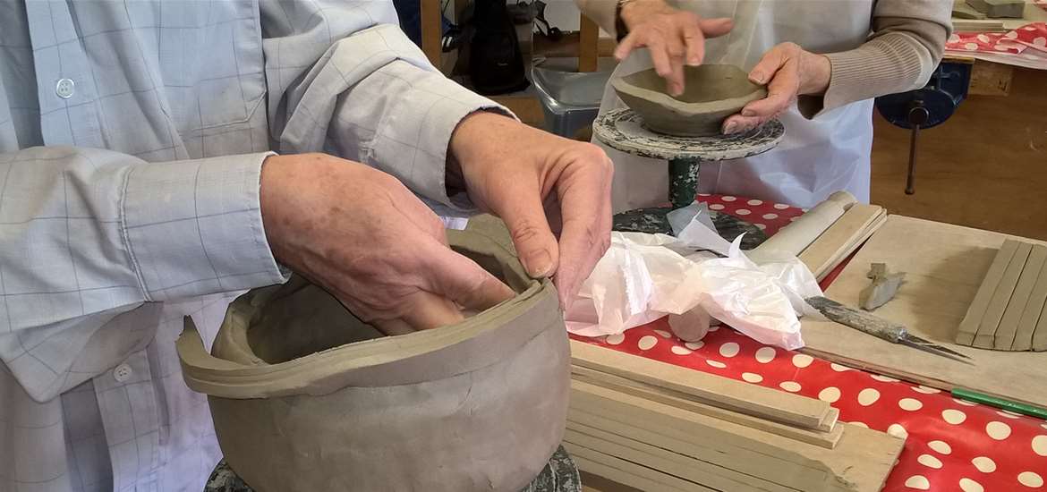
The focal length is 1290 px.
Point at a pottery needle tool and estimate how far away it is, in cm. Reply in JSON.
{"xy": [881, 327], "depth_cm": 134.0}
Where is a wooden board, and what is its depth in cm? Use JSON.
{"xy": [709, 411], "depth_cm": 122.0}
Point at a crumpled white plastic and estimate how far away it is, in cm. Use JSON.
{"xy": [693, 288], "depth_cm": 135.7}
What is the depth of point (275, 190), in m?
0.97
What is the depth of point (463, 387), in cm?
90.6
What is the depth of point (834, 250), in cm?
152.0
